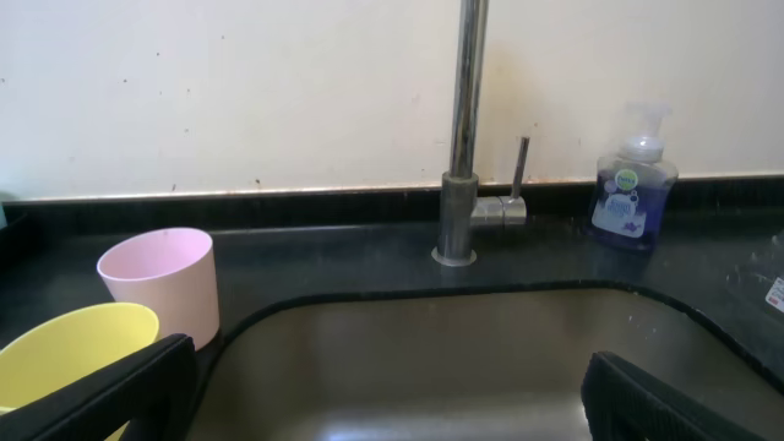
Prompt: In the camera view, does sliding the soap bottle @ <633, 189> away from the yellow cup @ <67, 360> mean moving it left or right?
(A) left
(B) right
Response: (B)

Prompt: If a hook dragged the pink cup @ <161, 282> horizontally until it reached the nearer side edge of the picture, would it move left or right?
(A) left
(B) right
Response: (A)

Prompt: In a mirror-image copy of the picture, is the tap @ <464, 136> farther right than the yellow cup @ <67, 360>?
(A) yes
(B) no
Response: (B)

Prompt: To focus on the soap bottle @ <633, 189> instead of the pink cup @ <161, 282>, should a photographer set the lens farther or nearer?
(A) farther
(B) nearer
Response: (A)

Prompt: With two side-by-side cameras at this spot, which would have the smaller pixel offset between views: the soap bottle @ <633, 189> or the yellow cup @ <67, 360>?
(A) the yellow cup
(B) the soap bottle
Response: (B)

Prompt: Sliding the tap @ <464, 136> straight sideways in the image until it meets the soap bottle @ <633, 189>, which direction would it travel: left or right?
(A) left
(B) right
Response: (B)

